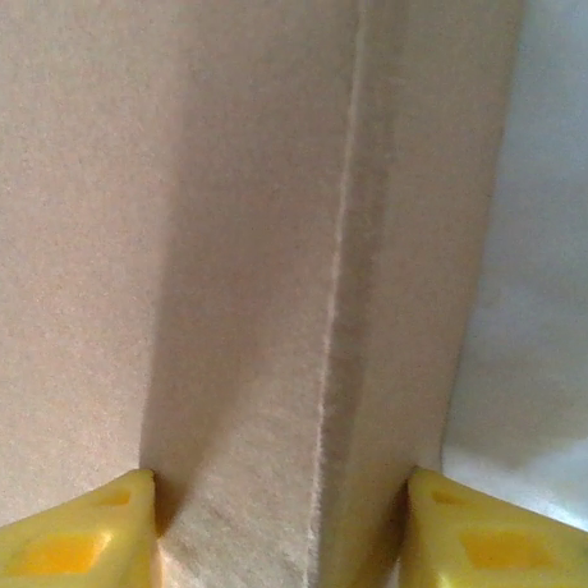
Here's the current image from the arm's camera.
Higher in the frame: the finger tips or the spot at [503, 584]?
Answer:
The finger tips.
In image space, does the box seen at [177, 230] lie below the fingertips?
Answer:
No.
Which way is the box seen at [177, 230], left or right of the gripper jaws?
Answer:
Left.
